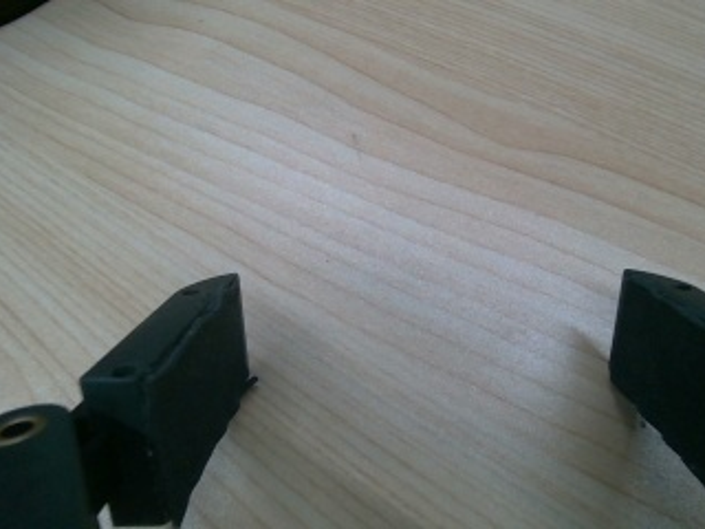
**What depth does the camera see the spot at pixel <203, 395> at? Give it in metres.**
Looks like 0.074 m.

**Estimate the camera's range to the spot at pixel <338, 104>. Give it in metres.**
The spot at pixel <338, 104> sits about 0.144 m away.

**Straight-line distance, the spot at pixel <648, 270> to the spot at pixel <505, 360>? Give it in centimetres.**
Around 4.5 cm, point to point.

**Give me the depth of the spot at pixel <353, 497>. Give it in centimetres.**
I'd say 9.4 cm.

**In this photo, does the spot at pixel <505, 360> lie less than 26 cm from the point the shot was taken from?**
yes

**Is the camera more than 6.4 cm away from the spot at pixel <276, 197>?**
yes

